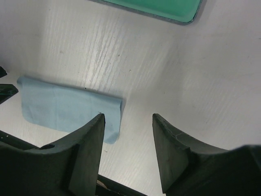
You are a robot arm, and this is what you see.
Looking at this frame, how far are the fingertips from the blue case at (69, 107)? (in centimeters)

9.8

